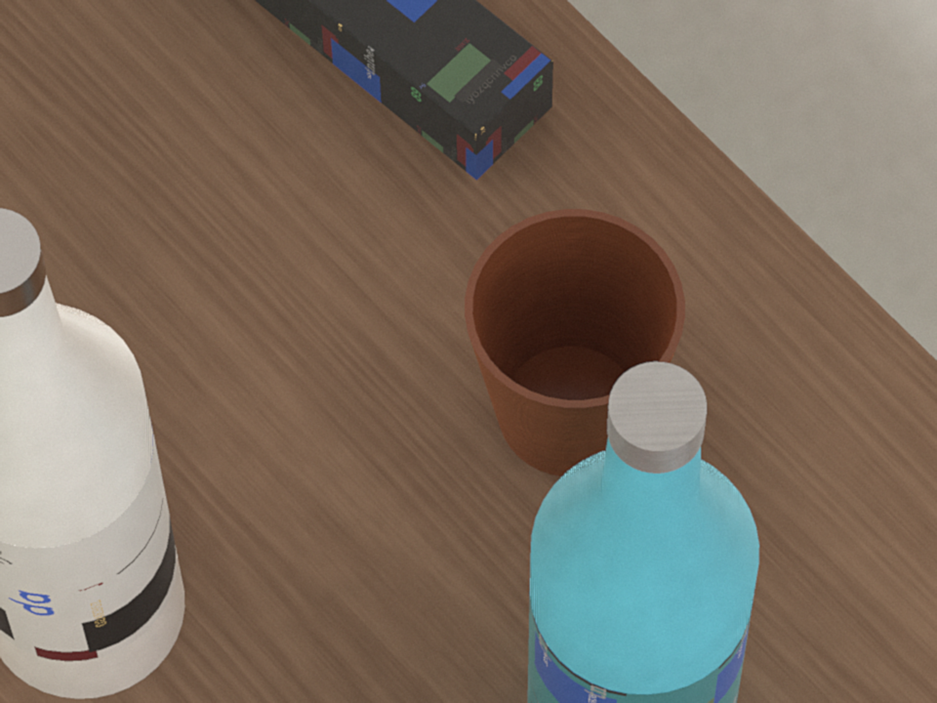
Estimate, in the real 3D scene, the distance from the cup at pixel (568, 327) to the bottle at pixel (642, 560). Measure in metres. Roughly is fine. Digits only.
0.3
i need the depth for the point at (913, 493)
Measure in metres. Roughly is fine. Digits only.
1.5
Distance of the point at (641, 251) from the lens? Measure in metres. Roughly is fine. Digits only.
1.4
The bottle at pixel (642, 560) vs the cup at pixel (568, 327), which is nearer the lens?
bottle
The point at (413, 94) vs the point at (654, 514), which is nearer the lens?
point at (654, 514)
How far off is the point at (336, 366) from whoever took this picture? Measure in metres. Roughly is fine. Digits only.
1.5
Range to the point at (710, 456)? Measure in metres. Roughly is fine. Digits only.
1.5
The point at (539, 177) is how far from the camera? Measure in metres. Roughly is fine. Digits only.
1.6
